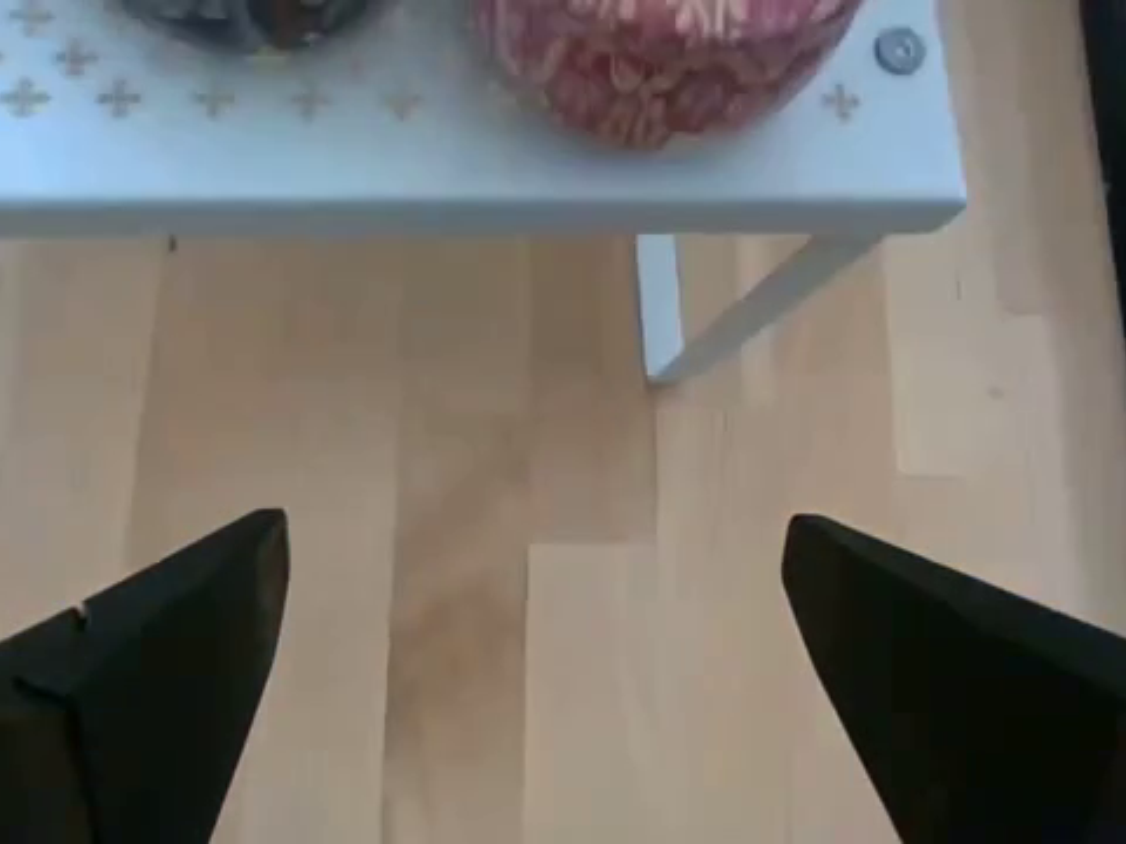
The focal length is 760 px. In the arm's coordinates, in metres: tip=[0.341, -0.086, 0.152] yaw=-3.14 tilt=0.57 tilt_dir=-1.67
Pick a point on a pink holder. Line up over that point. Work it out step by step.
Pink holder: pixel (669, 57)
Where the gripper would land: (475, 569)
Error right in the image ~ 0.017 m
Error up in the image ~ 0.069 m
Image right, in the arm's axes = (cos(yaw), sin(yaw)) = (cos(-3.14), sin(-3.14)) = (-1.000, -0.002)
Image up, in the arm's axes = (-sin(yaw), cos(yaw)) = (0.002, -1.000)
Move = error right * image right + error up * image up = 0.017 * (-1.000, -0.002) + 0.069 * (0.002, -1.000) = (-0.017, -0.069) m
Target = tip + move = (0.341, -0.086) + (-0.017, -0.069) = (0.324, -0.155) m
Distance to move = sqrt((-0.017)**2 + (-0.069)**2) = 0.071 m
Lined up to begin with (within 0.02 m)? 0.071 >= 0.02, so no
